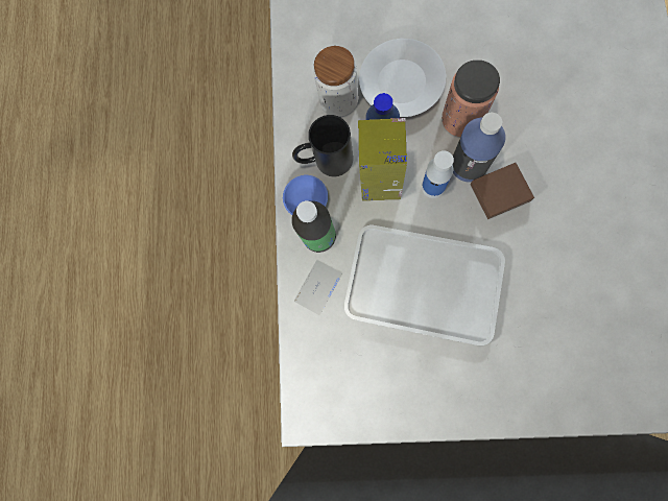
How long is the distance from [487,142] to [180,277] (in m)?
1.232

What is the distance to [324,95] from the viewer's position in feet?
2.816

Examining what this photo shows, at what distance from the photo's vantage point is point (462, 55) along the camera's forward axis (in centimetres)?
93.2

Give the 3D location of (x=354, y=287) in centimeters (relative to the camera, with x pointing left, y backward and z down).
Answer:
(-3.6, -86.2, 6.6)

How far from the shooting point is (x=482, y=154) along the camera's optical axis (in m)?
0.761

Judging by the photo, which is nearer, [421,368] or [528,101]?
[421,368]

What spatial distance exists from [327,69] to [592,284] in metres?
0.584

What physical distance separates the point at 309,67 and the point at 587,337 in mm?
712

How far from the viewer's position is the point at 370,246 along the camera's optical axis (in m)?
0.873

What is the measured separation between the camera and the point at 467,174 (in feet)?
2.793

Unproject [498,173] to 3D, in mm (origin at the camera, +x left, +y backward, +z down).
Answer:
(-293, -859, -137)

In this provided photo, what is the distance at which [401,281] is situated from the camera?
85.7 cm

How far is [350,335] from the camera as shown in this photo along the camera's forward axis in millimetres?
849

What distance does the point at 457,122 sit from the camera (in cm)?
84.8

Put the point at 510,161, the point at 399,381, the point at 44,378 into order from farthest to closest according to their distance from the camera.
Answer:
1. the point at 44,378
2. the point at 510,161
3. the point at 399,381

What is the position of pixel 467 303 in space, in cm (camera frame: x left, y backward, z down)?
(-23.2, -84.1, 9.2)

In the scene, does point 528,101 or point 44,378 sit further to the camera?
point 44,378

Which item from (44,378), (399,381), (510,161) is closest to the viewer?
(399,381)

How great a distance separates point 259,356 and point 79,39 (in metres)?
1.422

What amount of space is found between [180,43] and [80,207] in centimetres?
72.1

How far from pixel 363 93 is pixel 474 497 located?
0.709 m

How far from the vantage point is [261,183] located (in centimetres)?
171.0

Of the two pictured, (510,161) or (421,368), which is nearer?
(421,368)
